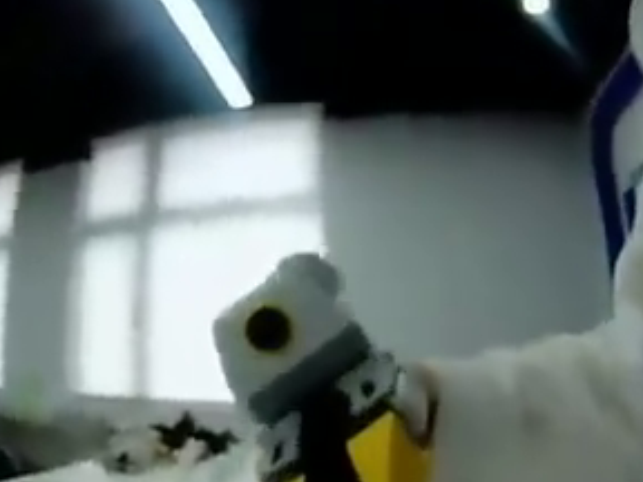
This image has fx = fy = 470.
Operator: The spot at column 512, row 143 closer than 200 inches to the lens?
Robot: Yes.
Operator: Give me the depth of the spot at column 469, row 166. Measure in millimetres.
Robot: ~2628 millimetres.
